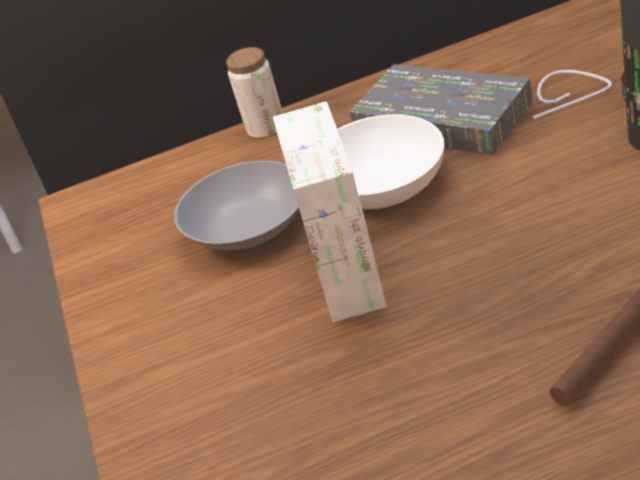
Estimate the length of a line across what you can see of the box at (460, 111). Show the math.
Physical span ~ 23.8 cm
Opposite edges: (360, 101), (521, 117)
Span in the image = sqrt((521 - 360)**2 + (117 - 101)**2) = 162 px
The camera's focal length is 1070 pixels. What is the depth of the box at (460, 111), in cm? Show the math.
Distance = focal length * physical span / span in the image = 1070 * 23.8 / 162 = 157.2 cm
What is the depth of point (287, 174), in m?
1.484
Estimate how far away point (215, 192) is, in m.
1.509
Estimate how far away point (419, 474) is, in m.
1.070
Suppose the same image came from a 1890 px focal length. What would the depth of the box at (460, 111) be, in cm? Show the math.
Distance = focal length * physical span / span in the image = 1890 * 23.8 / 162 = 277.7 cm
